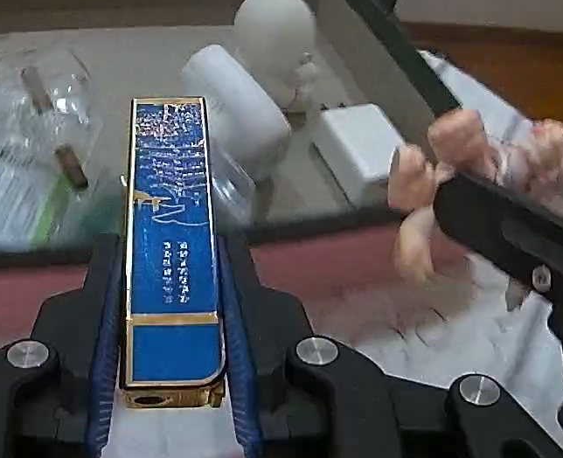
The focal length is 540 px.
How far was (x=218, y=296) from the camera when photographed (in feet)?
0.35

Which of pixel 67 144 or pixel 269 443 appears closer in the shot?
pixel 269 443

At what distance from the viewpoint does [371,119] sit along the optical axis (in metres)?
0.28

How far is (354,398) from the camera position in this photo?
0.255ft

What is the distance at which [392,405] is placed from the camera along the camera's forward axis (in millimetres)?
78

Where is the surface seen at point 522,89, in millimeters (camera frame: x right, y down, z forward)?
(898, -450, 1784)

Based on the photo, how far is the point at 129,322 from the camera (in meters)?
0.10

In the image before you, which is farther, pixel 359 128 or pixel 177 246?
pixel 359 128

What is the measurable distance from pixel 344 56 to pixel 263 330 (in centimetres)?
28.0

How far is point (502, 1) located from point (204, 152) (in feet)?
6.85

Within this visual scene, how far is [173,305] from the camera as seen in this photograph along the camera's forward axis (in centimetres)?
10.3

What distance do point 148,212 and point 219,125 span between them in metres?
0.12

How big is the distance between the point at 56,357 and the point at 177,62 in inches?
10.37

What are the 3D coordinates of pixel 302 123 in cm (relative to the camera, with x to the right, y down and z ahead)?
(1.2, -5.8, 29.9)

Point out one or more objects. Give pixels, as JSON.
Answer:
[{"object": "dark tray", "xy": [90, 253]}]

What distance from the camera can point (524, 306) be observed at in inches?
10.22

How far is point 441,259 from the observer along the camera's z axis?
0.842ft

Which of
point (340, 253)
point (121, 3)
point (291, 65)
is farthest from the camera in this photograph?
point (121, 3)
